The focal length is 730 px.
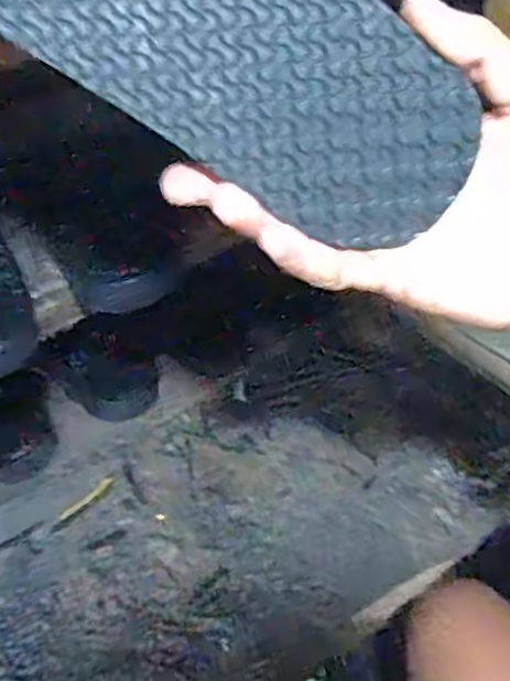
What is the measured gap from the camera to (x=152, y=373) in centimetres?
69.4

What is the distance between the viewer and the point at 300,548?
0.602 metres

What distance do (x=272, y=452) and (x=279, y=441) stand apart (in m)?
0.013

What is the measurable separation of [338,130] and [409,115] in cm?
2.6

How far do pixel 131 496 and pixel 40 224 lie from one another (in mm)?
252

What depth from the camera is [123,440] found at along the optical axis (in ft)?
2.190

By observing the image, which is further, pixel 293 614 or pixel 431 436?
pixel 431 436

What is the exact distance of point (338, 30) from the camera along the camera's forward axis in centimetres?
23.8

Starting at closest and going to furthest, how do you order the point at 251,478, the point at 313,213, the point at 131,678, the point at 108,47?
the point at 108,47
the point at 313,213
the point at 131,678
the point at 251,478

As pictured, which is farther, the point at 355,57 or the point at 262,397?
the point at 262,397

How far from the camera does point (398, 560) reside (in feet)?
1.989

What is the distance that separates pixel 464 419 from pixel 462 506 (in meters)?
0.078

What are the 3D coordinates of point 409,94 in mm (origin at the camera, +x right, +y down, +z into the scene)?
(54, -86, 247)

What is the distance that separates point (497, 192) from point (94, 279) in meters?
0.477

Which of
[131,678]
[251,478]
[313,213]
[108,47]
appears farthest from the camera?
[251,478]

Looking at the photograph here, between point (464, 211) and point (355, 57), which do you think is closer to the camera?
point (355, 57)

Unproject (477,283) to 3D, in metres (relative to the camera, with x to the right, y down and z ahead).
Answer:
(0.083, -0.022, 0.272)

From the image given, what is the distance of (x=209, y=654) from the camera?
57.2cm

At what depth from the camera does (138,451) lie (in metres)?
0.664

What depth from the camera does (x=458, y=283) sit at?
0.273 metres

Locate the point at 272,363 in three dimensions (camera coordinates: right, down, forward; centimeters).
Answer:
(1.7, 1.9, 71.1)

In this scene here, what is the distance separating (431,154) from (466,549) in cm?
44.9

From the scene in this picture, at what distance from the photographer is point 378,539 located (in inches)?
24.12
